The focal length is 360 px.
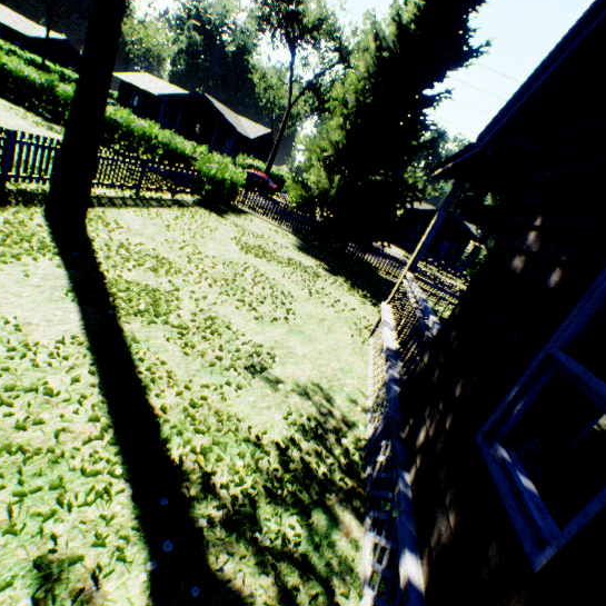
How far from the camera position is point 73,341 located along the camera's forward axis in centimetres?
456

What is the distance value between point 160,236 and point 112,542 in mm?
8554

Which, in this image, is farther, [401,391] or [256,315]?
[256,315]

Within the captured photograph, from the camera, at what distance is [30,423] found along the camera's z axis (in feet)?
11.0

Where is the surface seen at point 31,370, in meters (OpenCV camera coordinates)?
(-3.06, 0.76, 3.90)

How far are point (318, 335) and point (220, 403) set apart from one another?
3.99 metres

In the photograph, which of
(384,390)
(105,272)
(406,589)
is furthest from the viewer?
(105,272)

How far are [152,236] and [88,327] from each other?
17.4 ft

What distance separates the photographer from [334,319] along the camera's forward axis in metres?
9.96

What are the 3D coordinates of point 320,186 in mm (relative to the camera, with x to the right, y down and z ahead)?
(788, -5368, 16452)

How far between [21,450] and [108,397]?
1017 mm

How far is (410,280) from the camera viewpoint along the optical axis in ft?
26.6

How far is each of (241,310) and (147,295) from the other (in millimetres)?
2023

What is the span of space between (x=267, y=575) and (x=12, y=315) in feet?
14.5

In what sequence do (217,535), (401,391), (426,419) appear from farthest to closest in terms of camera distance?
1. (401,391)
2. (426,419)
3. (217,535)

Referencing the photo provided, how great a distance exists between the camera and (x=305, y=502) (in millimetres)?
3946

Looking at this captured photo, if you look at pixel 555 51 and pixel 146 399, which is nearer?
pixel 555 51

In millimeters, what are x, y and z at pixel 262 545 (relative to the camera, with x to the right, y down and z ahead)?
(-379, 2262, 3290)

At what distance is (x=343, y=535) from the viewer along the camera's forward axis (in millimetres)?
3769

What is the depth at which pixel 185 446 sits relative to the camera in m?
3.87

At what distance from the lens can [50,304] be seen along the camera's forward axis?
5112mm

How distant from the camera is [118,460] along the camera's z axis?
3.40 meters

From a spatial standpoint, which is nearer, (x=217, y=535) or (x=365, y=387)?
(x=217, y=535)
